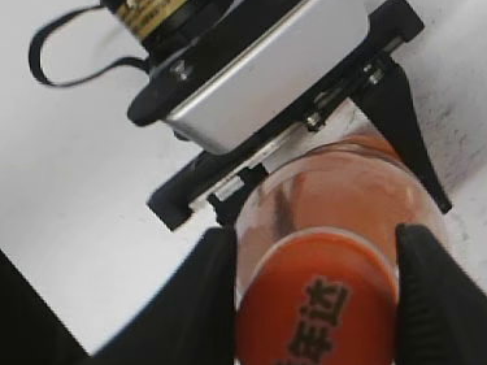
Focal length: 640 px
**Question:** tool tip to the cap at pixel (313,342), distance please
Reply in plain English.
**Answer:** Measured at the fingertips, my distance to the cap at pixel (313,342) is 2.2 cm.

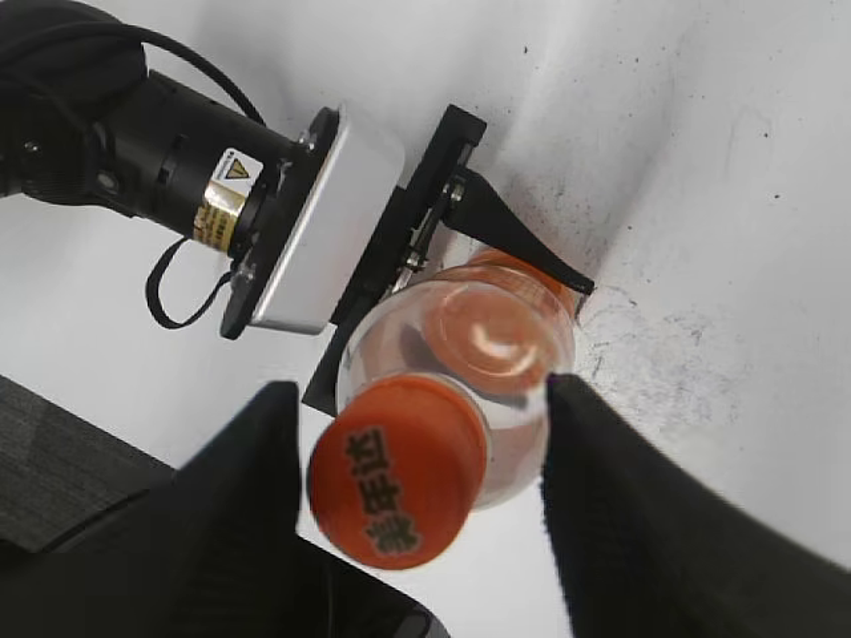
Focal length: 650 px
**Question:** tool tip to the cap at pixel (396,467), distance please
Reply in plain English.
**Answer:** Measured at the fingertips, my distance to the cap at pixel (396,467) is 2.4 cm.

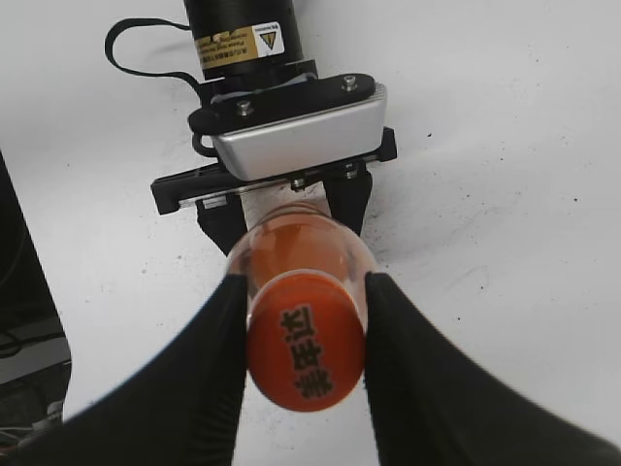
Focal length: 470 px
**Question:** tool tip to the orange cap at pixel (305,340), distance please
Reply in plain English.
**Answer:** Measured at the fingertips, my distance to the orange cap at pixel (305,340) is 2.0 cm.

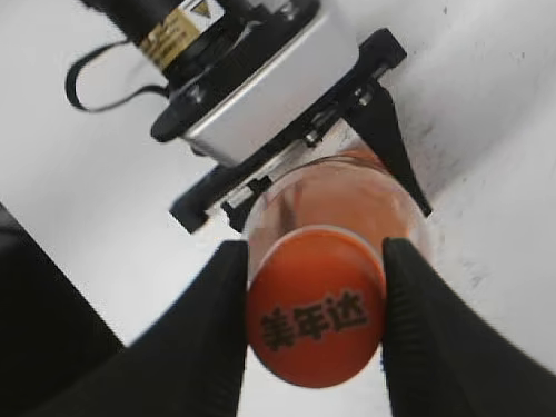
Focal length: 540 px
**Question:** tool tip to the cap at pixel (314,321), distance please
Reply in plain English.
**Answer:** Measured at the fingertips, my distance to the cap at pixel (314,321) is 2.2 cm.

